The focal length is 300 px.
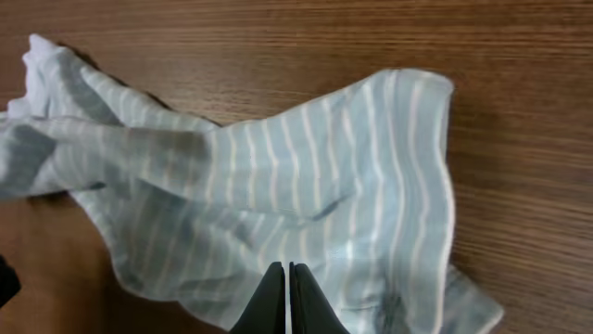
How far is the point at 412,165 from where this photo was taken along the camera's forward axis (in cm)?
10.2

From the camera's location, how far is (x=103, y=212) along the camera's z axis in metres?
0.173

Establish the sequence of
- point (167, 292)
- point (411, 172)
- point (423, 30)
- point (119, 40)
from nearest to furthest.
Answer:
point (411, 172) → point (423, 30) → point (167, 292) → point (119, 40)

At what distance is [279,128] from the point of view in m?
0.134

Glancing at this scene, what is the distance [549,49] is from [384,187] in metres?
0.085

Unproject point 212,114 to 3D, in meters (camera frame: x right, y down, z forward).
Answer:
(-0.044, -0.028, 0.163)

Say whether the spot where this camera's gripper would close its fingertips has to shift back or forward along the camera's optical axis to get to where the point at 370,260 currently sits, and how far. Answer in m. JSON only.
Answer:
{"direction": "forward", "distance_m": 0.024}

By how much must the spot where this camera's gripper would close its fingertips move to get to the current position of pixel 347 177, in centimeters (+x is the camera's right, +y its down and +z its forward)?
(2.2, -3.0, 2.6)

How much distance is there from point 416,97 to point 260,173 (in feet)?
0.242

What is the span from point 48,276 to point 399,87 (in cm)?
24.5

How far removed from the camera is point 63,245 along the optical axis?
0.642 ft

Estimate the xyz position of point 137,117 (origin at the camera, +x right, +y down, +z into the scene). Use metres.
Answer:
(-0.088, -0.028, 0.169)

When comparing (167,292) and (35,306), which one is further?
(35,306)

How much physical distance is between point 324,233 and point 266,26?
0.352ft

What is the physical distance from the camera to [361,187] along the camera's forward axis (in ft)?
0.391

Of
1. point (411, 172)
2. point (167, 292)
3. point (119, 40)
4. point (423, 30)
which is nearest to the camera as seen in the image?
point (411, 172)

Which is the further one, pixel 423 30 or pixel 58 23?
pixel 58 23

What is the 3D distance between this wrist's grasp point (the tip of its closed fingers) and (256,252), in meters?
0.050

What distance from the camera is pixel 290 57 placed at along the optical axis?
0.150 metres

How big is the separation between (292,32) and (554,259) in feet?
0.487

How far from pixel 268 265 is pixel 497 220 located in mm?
99

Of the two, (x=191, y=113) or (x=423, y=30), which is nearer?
(x=423, y=30)

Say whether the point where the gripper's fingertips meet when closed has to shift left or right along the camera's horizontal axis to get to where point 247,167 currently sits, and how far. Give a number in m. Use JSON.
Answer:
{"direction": "left", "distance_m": 0.021}

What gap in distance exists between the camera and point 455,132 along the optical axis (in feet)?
0.416

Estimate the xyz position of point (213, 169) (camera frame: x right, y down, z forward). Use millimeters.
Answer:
(-39, 2, 148)

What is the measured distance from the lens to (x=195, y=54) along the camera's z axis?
6.57 inches

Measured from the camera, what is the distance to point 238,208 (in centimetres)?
14.5
